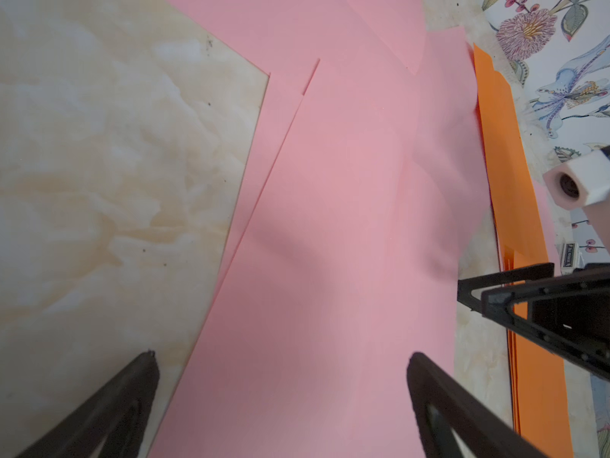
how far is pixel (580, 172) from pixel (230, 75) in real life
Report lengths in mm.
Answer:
Between pixel (230, 75) and pixel (580, 172), the distance is 239 mm.
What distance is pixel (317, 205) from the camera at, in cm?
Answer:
The distance from the camera to pixel (317, 205) is 15.5 cm.
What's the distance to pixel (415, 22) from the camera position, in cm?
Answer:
The depth of pixel (415, 22) is 27.2 cm.
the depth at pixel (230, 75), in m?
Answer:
The camera is separated from pixel (230, 75) by 0.131 m.
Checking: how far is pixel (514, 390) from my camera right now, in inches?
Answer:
Pixel (514, 390) appears at a camera distance of 12.2 in.
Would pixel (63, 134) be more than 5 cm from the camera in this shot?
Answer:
Yes.
